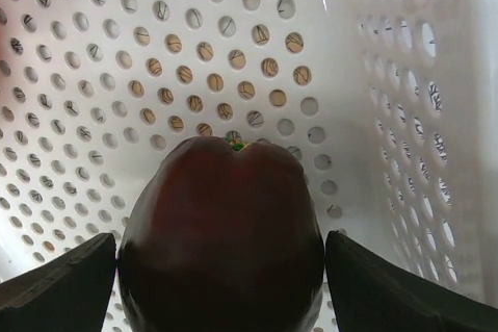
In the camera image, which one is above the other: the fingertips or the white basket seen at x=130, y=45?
the white basket seen at x=130, y=45
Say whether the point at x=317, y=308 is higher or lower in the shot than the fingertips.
lower
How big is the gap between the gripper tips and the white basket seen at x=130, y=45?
around 8 cm
